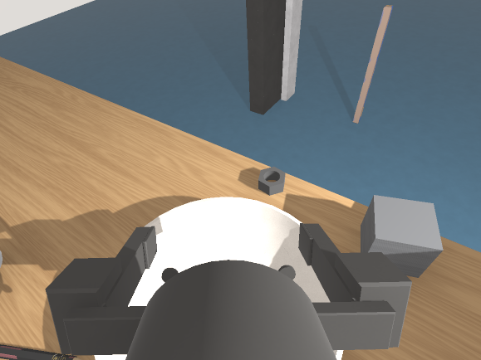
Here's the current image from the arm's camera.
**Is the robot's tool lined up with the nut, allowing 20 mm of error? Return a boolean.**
false

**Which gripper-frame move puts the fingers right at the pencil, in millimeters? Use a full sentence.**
The hand-frame displacement from the fingertips to the pencil is 146 mm to the left, 103 mm down and 21 mm forward.

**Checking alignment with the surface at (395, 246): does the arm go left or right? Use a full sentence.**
The side of the gripper that the surface at (395, 246) is on is the right.

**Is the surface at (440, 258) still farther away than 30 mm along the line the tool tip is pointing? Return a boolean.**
true

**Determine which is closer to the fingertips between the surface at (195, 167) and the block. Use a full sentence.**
From the fingertips, the nearer of the surface at (195, 167) and the block is the block.

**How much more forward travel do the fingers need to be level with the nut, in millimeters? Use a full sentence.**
In the gripper's forward direction, the gap from the tips to the nut measures 155 mm.

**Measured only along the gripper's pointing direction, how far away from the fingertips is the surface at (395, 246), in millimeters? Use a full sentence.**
The forward offset of the surface at (395, 246) from the gripper's fingertips along the gripper's axis is 41 mm.

